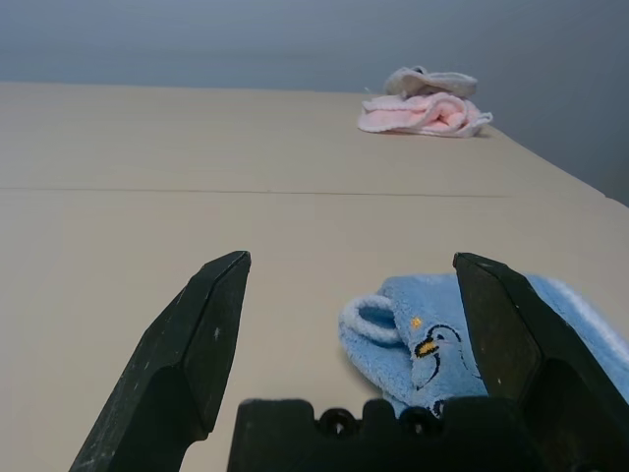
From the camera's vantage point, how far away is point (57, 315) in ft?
0.791

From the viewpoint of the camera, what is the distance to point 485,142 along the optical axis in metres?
0.638

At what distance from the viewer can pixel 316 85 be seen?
941 millimetres

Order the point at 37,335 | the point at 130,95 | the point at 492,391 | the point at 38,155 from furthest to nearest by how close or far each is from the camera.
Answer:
the point at 130,95
the point at 38,155
the point at 37,335
the point at 492,391

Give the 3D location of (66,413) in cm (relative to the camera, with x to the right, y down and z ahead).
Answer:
(-11.7, 8.5, 18.5)

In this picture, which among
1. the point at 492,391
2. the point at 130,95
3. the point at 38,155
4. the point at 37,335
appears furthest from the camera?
the point at 130,95

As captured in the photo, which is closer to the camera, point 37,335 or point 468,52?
point 37,335

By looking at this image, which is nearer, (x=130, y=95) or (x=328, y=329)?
(x=328, y=329)

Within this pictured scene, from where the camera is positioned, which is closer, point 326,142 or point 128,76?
point 326,142

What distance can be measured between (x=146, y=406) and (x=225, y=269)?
4.2 cm

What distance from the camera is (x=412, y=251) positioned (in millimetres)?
328

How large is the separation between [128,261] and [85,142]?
0.330 m

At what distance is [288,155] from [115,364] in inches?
14.34

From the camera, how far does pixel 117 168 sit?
45.5cm

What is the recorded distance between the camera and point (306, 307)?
0.855 ft

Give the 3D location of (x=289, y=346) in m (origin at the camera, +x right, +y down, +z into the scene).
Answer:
(-0.012, 0.065, 0.230)

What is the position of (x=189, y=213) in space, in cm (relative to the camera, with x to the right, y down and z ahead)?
(-11.4, -2.1, 36.7)

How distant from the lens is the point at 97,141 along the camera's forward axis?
0.541 meters

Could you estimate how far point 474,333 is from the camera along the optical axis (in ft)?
0.353

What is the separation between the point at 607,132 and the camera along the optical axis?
3.644ft

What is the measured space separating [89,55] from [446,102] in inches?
30.77

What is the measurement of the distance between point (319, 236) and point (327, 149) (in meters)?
0.246

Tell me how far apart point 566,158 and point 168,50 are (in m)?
1.126
